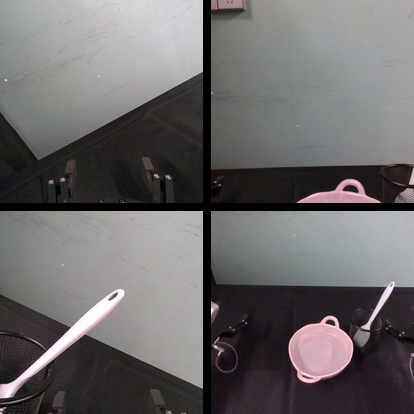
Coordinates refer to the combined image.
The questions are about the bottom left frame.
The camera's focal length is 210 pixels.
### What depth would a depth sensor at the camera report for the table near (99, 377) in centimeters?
34.0 centimeters or so.

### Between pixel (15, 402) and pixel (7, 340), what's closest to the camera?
The closer one is pixel (15, 402).

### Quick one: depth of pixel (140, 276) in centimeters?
About 68.0 centimeters.

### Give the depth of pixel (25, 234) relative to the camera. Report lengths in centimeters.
I'd estimate 74.1 centimeters.

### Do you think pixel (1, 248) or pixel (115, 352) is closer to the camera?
Looks like pixel (115, 352).

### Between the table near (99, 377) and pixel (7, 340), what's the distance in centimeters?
~18.4 centimeters

